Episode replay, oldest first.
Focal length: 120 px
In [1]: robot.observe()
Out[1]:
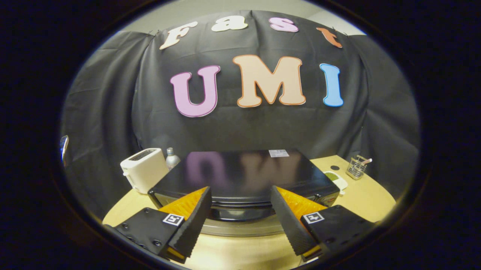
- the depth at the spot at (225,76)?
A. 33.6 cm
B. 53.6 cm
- B
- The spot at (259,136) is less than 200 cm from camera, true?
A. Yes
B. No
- A
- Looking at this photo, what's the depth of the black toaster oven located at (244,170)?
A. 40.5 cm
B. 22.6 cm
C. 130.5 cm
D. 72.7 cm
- B
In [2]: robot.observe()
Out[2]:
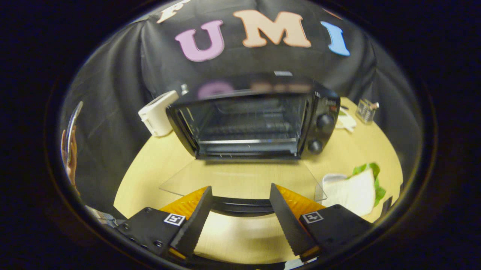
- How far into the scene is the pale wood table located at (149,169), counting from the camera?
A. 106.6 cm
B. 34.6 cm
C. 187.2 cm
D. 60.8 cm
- B
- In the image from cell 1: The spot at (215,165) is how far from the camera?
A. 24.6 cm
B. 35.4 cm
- A
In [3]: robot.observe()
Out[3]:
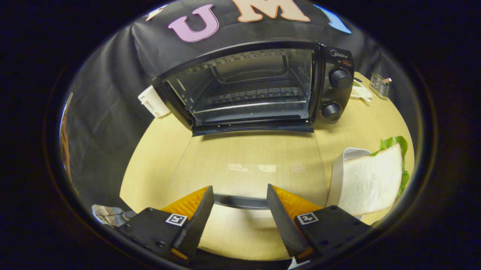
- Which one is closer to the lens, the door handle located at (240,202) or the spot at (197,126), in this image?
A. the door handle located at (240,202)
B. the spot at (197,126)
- A
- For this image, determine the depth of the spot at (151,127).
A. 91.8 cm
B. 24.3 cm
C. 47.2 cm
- C
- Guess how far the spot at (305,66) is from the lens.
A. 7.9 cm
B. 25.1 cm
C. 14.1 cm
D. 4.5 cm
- C
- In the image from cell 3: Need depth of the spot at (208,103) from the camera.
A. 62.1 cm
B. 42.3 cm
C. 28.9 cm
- C
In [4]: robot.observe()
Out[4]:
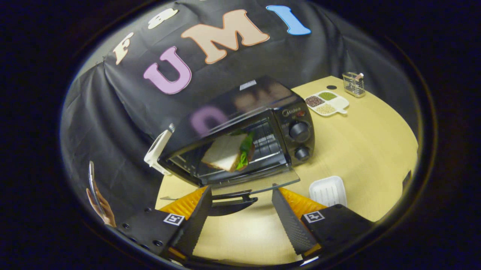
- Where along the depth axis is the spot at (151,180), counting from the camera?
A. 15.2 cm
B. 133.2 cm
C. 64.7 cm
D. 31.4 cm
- C
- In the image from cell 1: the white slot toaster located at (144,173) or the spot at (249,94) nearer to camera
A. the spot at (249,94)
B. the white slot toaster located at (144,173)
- B
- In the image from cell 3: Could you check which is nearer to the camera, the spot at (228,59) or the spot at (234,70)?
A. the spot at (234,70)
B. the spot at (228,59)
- B
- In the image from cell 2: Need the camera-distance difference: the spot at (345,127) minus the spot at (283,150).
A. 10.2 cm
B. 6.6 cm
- B
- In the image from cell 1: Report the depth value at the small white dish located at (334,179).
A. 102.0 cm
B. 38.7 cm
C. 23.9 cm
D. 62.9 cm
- B
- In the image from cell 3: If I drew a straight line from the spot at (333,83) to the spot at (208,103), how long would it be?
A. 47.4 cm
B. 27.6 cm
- B
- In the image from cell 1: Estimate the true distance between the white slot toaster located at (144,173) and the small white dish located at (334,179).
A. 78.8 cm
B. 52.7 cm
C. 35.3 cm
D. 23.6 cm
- A
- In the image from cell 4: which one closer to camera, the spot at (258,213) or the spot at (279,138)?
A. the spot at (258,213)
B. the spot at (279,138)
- B
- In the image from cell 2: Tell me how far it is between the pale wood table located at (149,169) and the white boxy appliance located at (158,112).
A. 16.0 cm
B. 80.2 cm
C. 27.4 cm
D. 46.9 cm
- C
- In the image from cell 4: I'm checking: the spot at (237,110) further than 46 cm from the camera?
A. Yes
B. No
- B
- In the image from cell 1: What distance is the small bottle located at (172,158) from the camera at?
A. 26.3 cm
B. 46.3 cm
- B
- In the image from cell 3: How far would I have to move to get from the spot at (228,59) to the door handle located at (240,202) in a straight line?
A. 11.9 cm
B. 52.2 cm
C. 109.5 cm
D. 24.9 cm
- D
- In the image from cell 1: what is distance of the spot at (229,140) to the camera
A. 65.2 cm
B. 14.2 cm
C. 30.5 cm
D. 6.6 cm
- A
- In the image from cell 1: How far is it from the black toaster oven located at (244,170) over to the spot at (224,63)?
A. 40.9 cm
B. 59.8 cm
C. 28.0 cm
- B
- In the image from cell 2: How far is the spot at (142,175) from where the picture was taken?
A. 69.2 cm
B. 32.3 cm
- B
